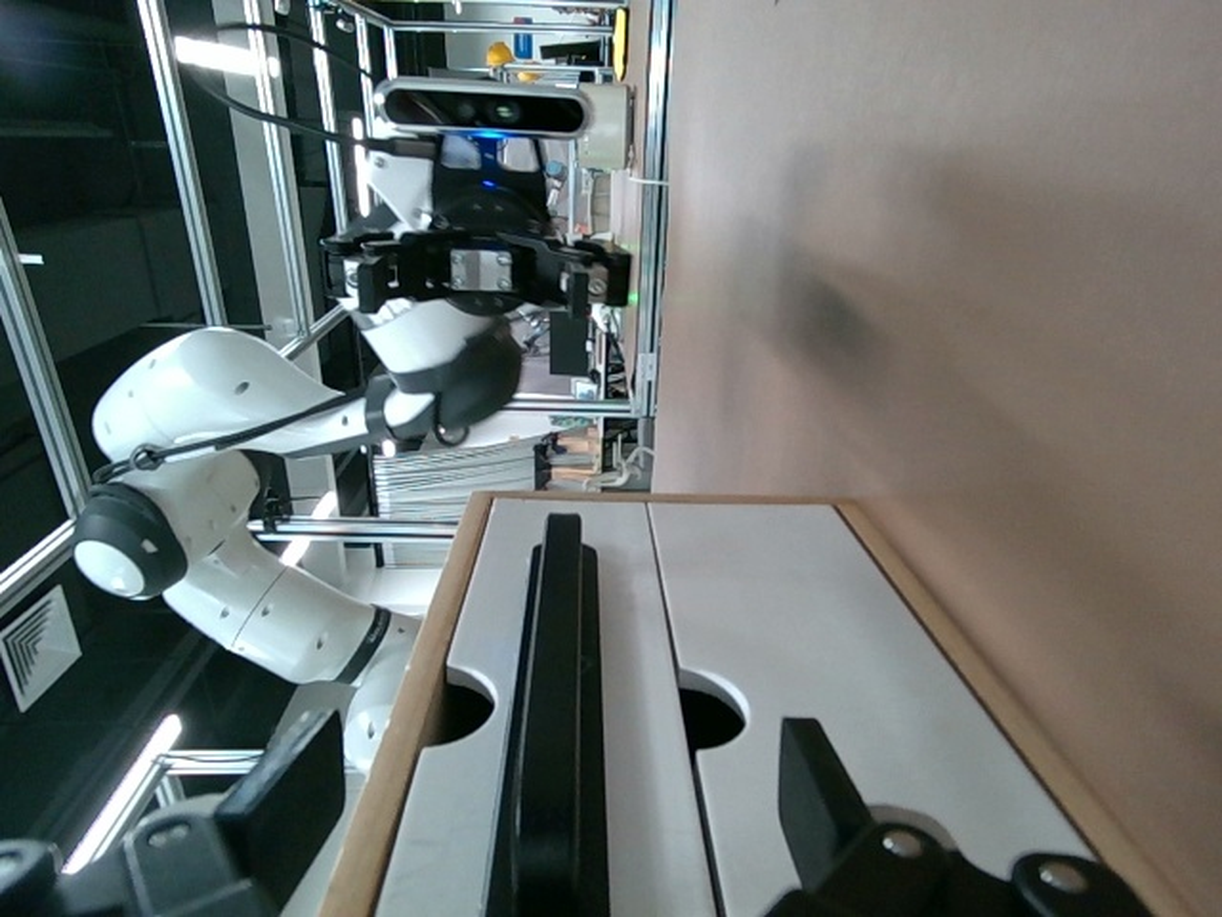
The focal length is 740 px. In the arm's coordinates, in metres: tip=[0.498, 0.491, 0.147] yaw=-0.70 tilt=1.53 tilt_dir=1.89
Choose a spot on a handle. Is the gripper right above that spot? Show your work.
Handle: at (554, 726)
Going straight down, the gripper lands at: (1176, 721)
Offset right in the image ≈ -0.022 m
Offset up in the image ≈ 0.003 m
Image right, in the arm's axes = (cos(yaw), sin(yaw)) = (cos(-0.70), sin(-0.70)) = (0.765, -0.644)
Image up, in the arm's axes = (-sin(yaw), cos(yaw)) = (0.644, 0.765)
Move = offset right × image right + offset up × image up = -0.022 × (0.765, -0.644) + 0.003 × (0.644, 0.765) = (-0.015, 0.016) m
Goal = tip + move = (0.498, 0.491) + (-0.015, 0.016) = (0.483, 0.507) m
Length of the move = √((-0.015)² + 0.016²) = 0.022 m
Lined up (within 0.02 m)? 0.022 ≥ 0.02, so no
